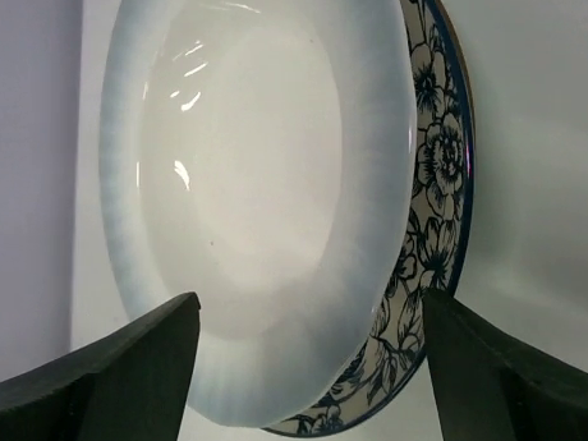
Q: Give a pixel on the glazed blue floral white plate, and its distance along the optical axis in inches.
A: (435, 157), 6.2 inches
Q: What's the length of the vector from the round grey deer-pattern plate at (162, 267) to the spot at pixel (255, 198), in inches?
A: not found
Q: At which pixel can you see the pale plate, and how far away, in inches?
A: (249, 173), 9.4 inches
